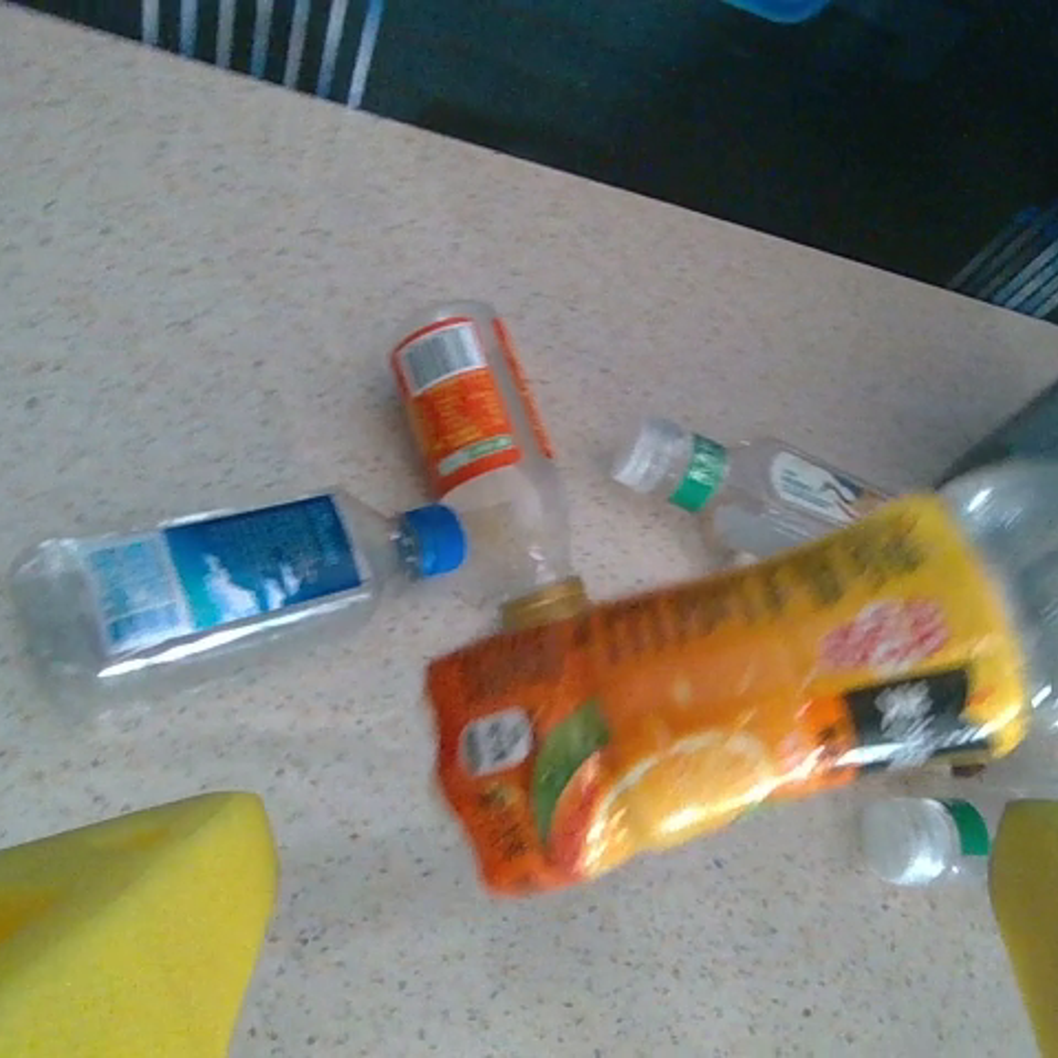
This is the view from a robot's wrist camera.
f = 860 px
Prompt: From end to end, how long is the orange-and-yellow fruit-printed label at 605,737?
Response: I'd say 0.121 m.

Prompt: Determine the physical width of the orange-and-yellow fruit-printed label at 605,737.
Response: It measures about 0.049 m.

